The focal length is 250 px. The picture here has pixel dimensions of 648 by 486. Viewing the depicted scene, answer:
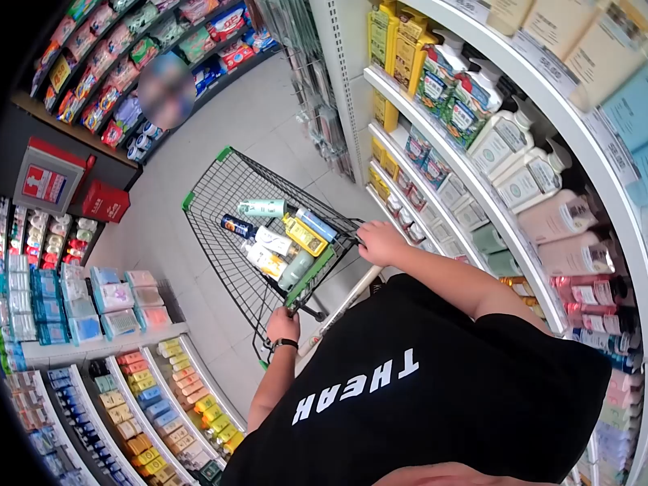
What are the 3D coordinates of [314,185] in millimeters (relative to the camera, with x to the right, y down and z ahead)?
(-75, -403, 1734)

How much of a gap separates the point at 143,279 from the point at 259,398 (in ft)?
5.462

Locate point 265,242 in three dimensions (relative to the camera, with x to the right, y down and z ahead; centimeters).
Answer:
(-28.0, -0.3, 117.0)

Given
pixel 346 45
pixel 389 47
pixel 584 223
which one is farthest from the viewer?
pixel 346 45

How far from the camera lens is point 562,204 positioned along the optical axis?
0.263 metres

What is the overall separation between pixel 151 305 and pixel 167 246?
2.313 ft

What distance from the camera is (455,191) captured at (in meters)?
0.630

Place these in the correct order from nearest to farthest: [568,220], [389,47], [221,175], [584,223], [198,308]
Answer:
[584,223] → [568,220] → [389,47] → [221,175] → [198,308]

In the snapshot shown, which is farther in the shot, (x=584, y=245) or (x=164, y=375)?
(x=164, y=375)

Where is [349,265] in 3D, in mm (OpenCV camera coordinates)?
(169, 149, 1663)

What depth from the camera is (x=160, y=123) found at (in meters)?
1.921

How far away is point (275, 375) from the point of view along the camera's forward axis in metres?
0.508

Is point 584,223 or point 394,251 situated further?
point 394,251

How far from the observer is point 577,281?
1.075 feet

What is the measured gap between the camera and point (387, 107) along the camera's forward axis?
2.289 ft

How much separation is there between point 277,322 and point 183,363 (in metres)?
1.382

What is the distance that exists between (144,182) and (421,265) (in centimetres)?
288.8

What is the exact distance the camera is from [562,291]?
1.208ft

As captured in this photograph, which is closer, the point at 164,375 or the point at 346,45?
the point at 346,45

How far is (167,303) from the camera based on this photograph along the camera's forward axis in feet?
5.373

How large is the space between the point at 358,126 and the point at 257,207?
60.6 centimetres

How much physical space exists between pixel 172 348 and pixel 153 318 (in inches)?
10.91

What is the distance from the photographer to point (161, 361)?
4.747 feet
